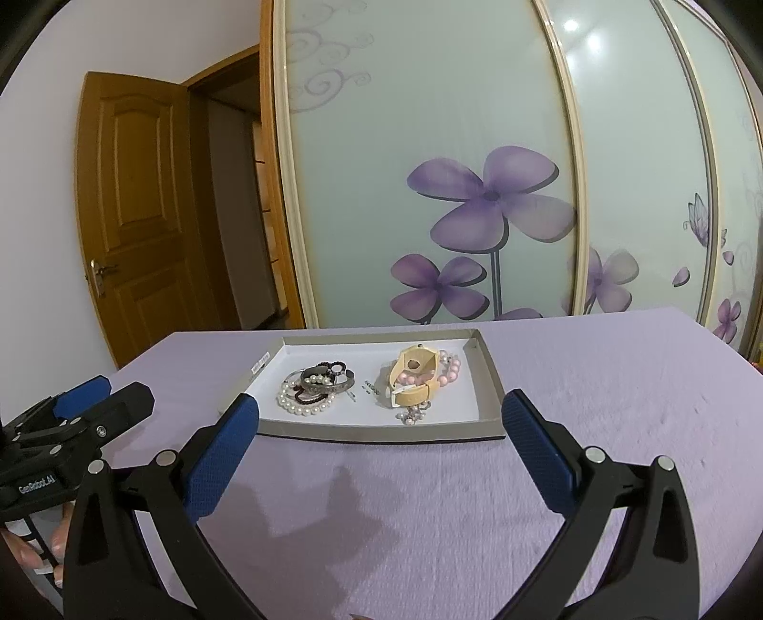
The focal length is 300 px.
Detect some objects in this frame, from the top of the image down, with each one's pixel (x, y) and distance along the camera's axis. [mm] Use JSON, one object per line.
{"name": "floral sliding wardrobe door", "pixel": [431, 142], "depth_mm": 666}
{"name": "beige wristwatch", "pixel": [418, 359], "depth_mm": 342}
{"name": "pink bead bracelet", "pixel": [451, 364], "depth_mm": 355}
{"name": "white pearl bracelet", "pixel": [290, 387], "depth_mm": 350}
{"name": "white shallow tray", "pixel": [468, 408], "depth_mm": 284}

